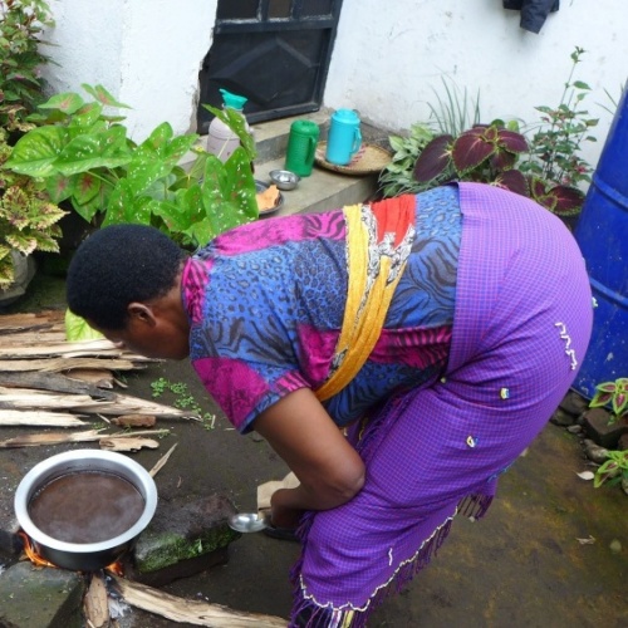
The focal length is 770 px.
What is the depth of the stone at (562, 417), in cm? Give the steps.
Edge pixels: (553, 414), (573, 424)
Physical span ≈ 12.5 cm
Span in pixels = sqrt((573 - 553)^2 + (424 - 414)^2) = 22 px
Depth = focal length * physical span / span in pixels = 770 * 12.5 / 22 = 437.5 cm
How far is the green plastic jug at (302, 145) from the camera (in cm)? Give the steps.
Edge pixels: (308, 119), (298, 176)
Physical span ≈ 38.6 cm
Span in pixels = sqrt((308 - 298)^2 + (176 - 119)^2) = 58 px
Depth = focal length * physical span / span in pixels = 770 * 38.6 / 58 = 512.4 cm
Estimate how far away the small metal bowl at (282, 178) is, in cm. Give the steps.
Edge pixels: (269, 179), (300, 179)
Physical span ≈ 19.9 cm
Span in pixels = 300 - 269 = 31 px
Depth = focal length * physical span / span in pixels = 770 * 19.9 / 31 = 494.3 cm
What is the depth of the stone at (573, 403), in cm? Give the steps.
Edge pixels: (563, 397), (585, 410)
Physical span ≈ 13.8 cm
Span in pixels = sqrt((585 - 563)^2 + (410 - 397)^2) = 26 px
Depth = focal length * physical span / span in pixels = 770 * 13.8 / 26 = 408.7 cm
